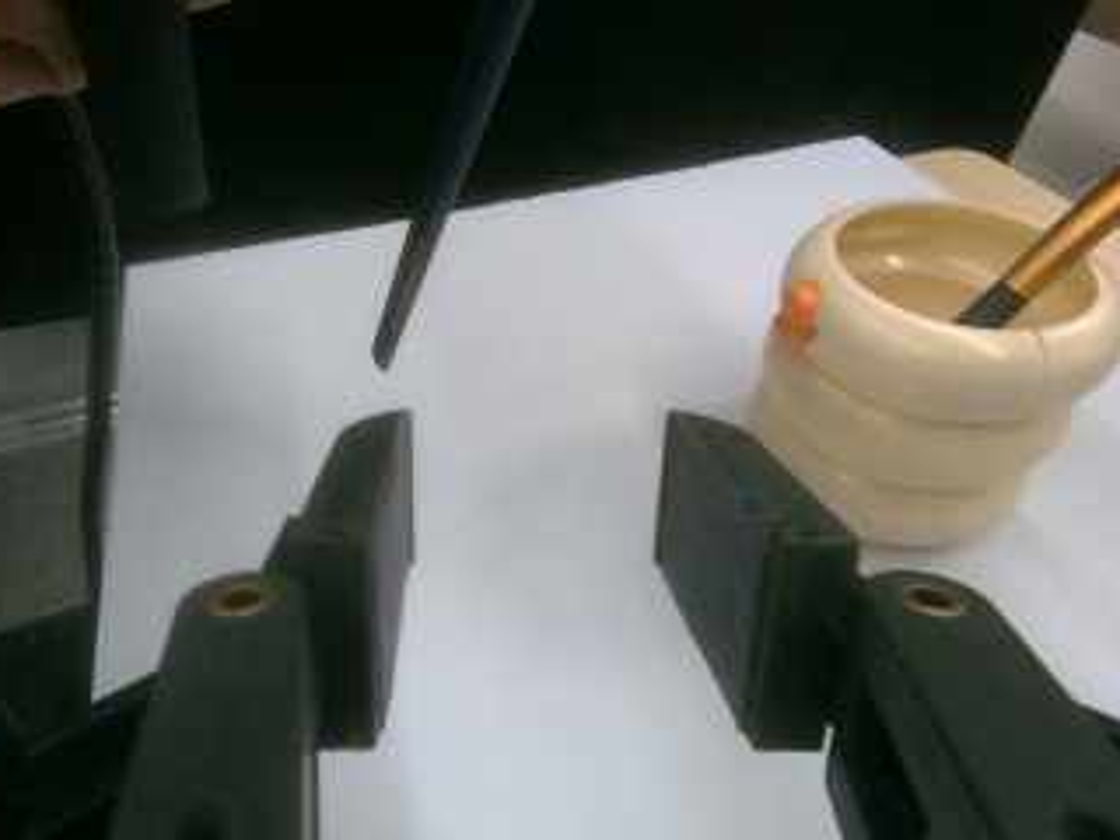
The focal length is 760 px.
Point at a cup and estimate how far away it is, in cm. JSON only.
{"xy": [908, 407], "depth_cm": 24.0}
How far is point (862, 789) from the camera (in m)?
0.067
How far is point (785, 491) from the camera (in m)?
0.080
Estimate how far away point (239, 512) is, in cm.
31.7
